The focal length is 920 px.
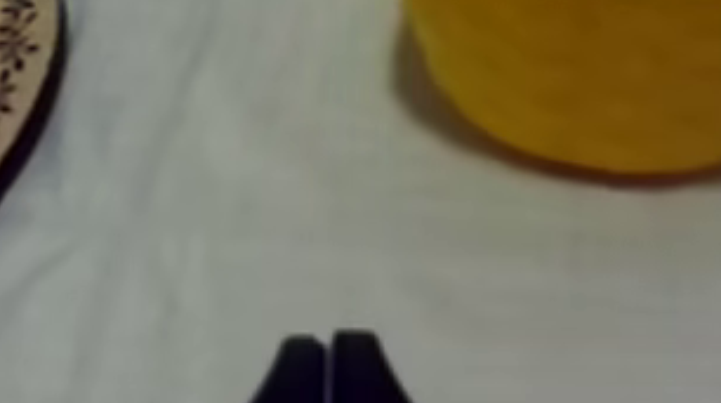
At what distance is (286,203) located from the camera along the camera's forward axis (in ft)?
1.07

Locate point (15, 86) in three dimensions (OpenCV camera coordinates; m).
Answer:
(-0.142, -0.046, 0.356)

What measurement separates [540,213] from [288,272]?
89mm

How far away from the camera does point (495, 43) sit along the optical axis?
28.0 cm

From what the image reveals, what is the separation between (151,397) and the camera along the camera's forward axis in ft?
0.92

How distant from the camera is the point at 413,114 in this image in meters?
0.35

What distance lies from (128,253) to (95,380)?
51 mm

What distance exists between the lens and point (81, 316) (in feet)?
0.99

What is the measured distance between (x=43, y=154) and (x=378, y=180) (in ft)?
0.44

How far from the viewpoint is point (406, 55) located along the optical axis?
367mm

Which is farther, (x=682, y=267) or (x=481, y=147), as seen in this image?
(x=481, y=147)

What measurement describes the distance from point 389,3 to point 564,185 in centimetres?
12.0

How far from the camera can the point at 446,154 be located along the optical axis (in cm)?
33.4

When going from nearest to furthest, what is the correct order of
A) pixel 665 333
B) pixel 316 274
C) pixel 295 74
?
pixel 665 333 < pixel 316 274 < pixel 295 74

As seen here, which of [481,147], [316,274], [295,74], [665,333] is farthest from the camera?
[295,74]

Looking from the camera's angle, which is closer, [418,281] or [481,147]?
[418,281]

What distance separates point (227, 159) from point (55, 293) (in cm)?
8.1

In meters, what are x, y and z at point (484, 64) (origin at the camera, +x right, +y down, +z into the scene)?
(0.040, -0.044, 0.291)

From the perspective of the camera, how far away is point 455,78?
313 mm

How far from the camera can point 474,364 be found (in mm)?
281

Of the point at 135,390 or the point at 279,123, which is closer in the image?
the point at 135,390

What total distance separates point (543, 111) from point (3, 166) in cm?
20.8

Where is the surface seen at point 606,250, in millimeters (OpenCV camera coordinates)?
(83, 17, 303)
